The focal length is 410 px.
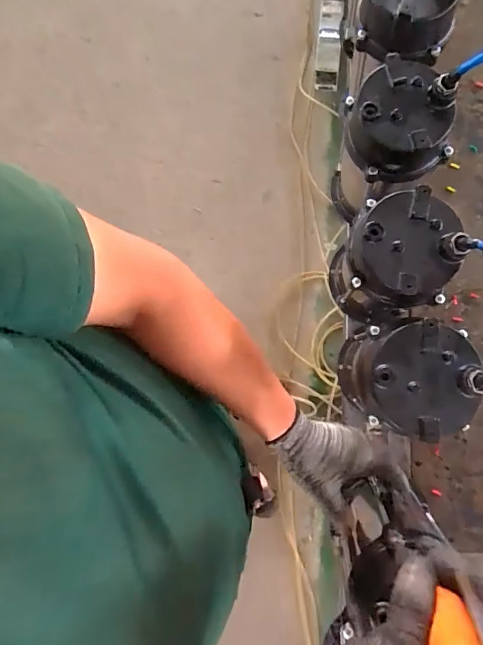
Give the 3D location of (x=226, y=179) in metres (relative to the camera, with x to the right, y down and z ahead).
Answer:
(-0.037, -0.550, 1.500)

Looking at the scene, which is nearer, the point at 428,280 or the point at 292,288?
the point at 428,280

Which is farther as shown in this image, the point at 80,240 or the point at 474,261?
the point at 474,261

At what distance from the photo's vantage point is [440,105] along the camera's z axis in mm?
394

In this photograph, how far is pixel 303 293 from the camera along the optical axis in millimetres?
1405

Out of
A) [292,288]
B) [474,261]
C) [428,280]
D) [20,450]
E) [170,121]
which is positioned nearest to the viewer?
[20,450]

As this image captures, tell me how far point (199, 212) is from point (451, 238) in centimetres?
128.2

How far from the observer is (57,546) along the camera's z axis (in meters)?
0.259

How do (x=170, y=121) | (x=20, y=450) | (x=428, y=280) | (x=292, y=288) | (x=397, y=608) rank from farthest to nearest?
(x=170, y=121), (x=292, y=288), (x=428, y=280), (x=397, y=608), (x=20, y=450)

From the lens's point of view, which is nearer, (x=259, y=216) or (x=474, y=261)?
(x=474, y=261)

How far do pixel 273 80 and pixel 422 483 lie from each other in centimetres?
146.3

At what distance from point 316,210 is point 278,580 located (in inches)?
44.70

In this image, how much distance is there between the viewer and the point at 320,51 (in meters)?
1.271

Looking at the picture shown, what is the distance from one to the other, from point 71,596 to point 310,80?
1.569 m

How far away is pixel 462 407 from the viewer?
0.364 m

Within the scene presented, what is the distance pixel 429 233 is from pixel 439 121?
0.133 meters

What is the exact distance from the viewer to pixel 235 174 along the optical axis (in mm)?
1486

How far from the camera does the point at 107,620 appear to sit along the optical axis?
285 mm

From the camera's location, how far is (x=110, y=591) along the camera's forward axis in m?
0.286

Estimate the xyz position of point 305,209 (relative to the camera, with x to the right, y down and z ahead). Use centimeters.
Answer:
(24.1, -41.1, 137.8)

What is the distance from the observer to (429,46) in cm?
44.5

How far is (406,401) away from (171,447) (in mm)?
220

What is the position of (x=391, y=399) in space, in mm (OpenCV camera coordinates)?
(152, 72, 385)
